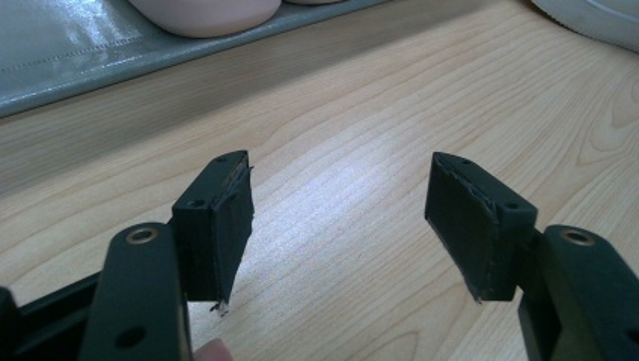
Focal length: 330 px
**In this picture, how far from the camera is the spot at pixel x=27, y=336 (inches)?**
Roughly 2.4 in

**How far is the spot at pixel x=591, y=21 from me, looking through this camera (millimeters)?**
Roughly 320 mm

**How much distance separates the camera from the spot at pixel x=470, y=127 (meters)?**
Roughly 0.226 m

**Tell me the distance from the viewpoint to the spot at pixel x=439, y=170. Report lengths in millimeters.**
Roughly 103 mm

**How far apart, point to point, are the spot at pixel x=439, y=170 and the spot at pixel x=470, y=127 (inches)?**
Roughly 5.7 in

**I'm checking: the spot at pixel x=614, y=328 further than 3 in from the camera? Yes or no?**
No

